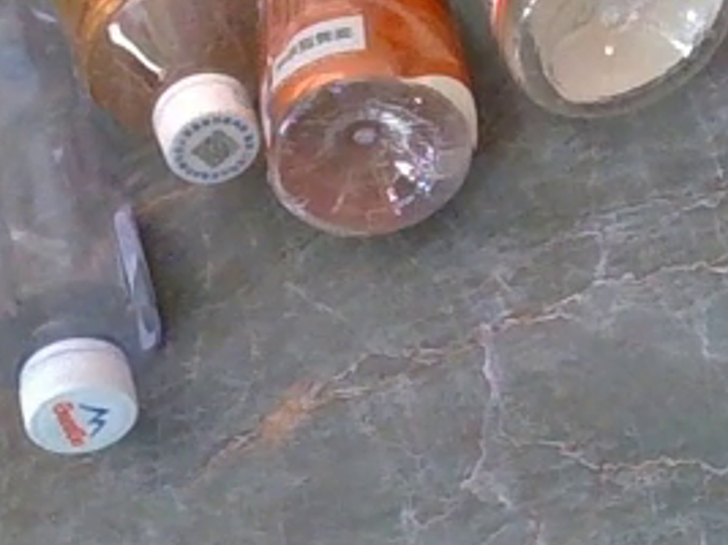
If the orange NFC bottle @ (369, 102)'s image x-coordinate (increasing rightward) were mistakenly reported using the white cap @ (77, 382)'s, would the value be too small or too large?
Too small.
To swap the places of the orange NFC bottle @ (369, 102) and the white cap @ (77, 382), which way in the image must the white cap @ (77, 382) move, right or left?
Right.
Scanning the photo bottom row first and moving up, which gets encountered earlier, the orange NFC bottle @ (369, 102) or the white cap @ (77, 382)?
The white cap.
